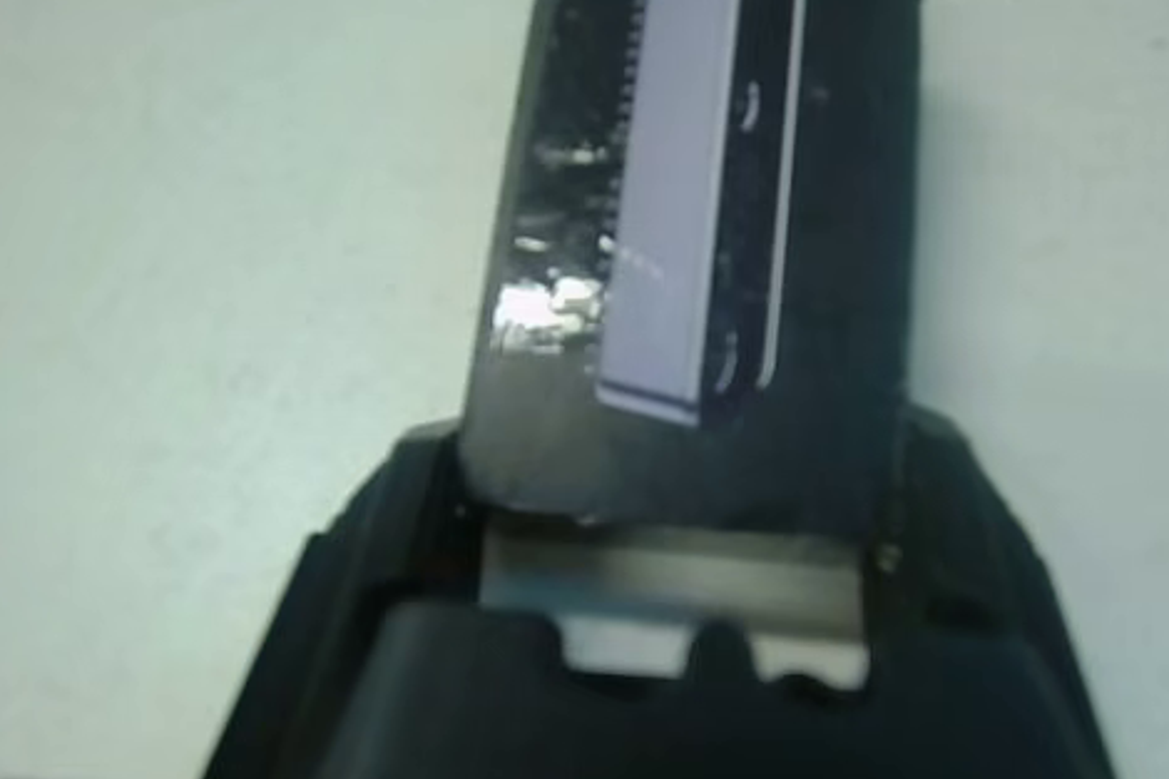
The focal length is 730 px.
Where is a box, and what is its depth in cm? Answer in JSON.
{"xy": [690, 364], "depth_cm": 9.3}
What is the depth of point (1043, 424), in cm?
11.5
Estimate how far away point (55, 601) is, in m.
0.11
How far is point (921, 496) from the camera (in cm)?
8.8
